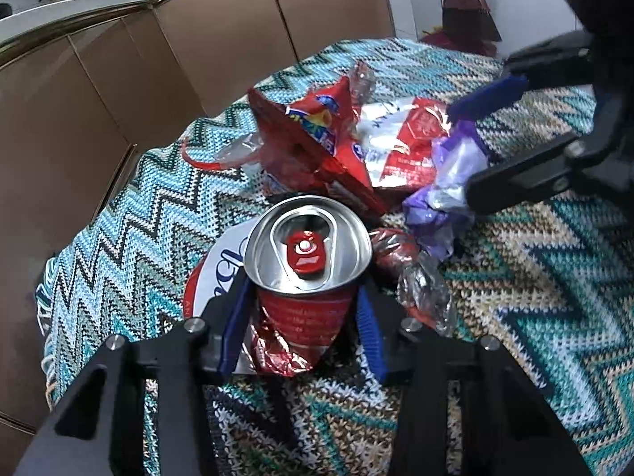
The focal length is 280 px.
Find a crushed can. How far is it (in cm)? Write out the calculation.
Position in the image: (308, 251)
Edge pixels: (245, 248), (354, 295)
Apparent span = sqrt((354 - 245)**2 + (295 - 248)**2) = 119 px
Real span ~ 4.9 cm
Depth = focal length * real span / apparent span = 280 * 4.9 / 119 = 11.5 cm
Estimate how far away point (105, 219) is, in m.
0.245
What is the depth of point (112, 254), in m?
0.202
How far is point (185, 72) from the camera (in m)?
0.968
